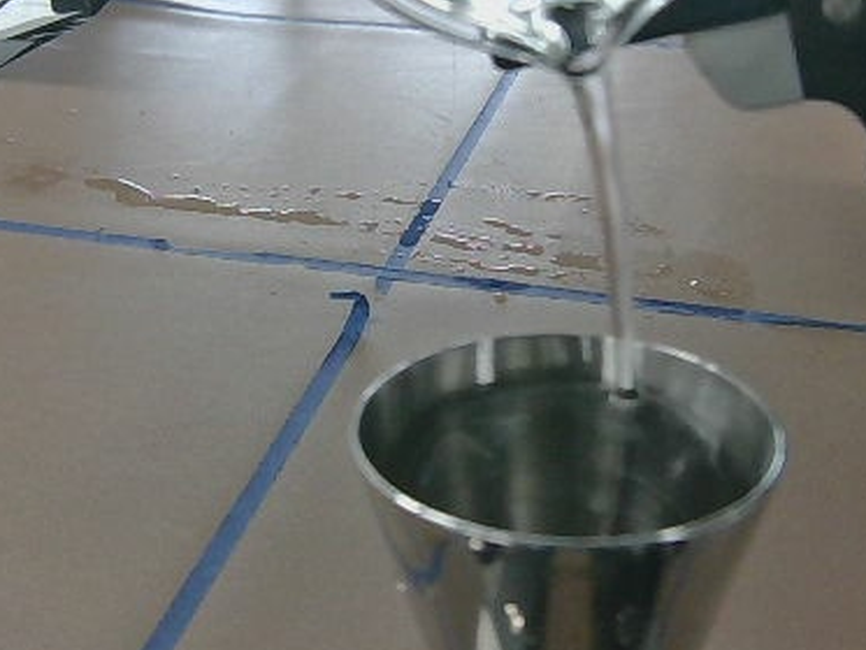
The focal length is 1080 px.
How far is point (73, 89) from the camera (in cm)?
82.1
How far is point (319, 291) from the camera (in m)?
0.56
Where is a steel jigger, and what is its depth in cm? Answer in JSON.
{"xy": [567, 521], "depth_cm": 13.7}
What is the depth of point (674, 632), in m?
0.11
